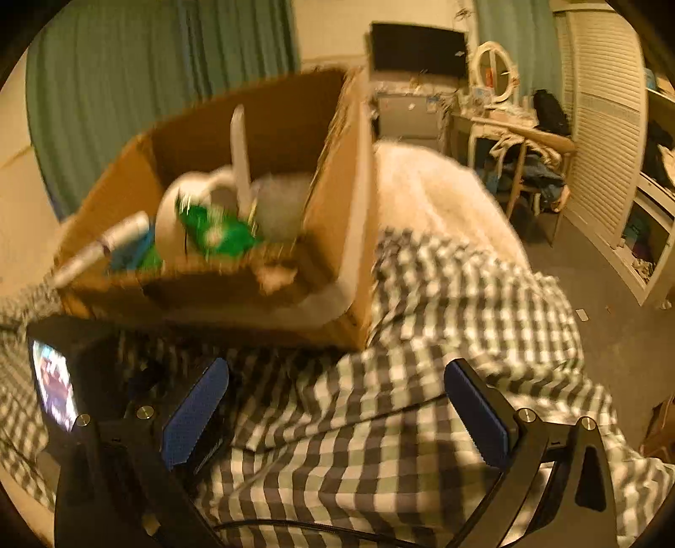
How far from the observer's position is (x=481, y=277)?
200 millimetres

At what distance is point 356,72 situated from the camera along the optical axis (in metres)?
0.172

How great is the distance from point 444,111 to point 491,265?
1.917 metres

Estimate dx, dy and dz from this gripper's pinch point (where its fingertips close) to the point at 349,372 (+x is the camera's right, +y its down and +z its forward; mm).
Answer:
(7, 23, 38)

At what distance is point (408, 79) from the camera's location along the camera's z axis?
1.389 meters

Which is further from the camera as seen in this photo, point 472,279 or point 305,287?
point 472,279

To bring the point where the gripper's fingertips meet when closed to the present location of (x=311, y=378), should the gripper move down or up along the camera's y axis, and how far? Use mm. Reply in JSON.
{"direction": "down", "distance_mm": 31}

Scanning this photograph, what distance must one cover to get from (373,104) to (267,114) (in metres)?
1.595

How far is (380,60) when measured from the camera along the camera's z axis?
1307 mm

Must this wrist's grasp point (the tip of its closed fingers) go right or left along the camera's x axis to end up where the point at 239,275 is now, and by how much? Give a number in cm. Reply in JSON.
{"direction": "left", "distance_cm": 3.6}

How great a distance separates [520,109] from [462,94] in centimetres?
48.4

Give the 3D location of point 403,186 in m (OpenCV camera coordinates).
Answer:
(0.077, -0.110, 0.281)

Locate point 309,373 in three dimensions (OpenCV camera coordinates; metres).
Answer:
(-0.020, 0.065, 0.177)

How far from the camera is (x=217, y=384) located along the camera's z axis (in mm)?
90

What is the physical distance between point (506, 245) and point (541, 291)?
68mm

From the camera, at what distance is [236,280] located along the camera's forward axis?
92mm

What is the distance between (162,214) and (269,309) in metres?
0.110

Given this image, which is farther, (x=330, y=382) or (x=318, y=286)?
(x=330, y=382)

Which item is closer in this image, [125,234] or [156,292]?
[156,292]

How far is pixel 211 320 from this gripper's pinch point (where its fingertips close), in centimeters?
7.2

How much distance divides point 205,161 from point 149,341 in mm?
219

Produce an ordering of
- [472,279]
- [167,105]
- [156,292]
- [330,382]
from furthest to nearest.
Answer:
1. [167,105]
2. [472,279]
3. [330,382]
4. [156,292]

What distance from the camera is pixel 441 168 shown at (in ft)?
1.058

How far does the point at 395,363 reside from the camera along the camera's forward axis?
0.529 feet

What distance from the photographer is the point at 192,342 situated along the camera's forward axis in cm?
20.1

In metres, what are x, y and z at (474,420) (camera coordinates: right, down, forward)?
(0.050, 0.051, 0.076)

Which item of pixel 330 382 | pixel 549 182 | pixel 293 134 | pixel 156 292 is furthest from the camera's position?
pixel 549 182
